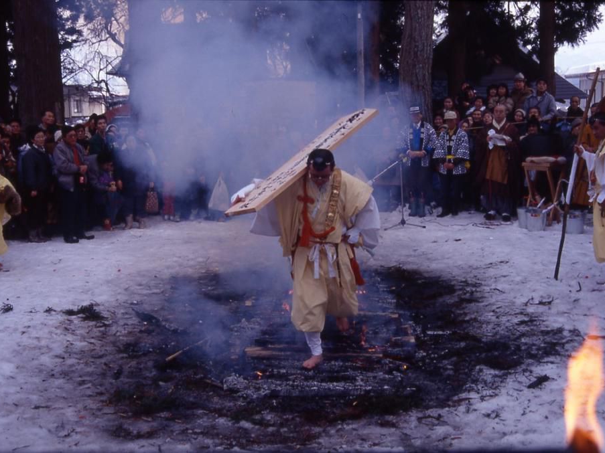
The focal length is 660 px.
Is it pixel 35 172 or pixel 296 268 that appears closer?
pixel 296 268

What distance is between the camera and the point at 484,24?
57.8 ft

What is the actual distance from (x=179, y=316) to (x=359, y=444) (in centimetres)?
294

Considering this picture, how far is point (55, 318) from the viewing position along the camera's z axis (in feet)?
19.5

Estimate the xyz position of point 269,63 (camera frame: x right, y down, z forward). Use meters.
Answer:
(-0.49, -2.44, 9.88)

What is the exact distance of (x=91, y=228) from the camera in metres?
10.5

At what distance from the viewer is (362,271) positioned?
7.80 metres

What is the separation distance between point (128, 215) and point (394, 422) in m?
7.39

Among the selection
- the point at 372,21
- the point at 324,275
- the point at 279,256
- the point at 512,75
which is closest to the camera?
the point at 324,275

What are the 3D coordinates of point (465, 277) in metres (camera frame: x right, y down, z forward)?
(1.80, 0.56, 7.25)

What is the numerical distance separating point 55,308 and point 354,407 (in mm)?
3339

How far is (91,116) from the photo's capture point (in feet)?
36.0

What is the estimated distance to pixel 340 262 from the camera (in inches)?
205

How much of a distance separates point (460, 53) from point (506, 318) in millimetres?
13088

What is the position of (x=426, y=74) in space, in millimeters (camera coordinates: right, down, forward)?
(2322, -2849, 12313)

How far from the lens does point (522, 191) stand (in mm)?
10680

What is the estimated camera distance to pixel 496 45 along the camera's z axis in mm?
17809

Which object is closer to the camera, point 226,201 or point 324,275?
point 324,275

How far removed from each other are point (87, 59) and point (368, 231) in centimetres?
2220

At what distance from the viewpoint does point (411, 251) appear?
865 centimetres

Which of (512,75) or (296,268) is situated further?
(512,75)

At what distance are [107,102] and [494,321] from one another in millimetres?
24937

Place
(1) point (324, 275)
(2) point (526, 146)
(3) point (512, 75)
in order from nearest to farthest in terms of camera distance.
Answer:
(1) point (324, 275), (2) point (526, 146), (3) point (512, 75)
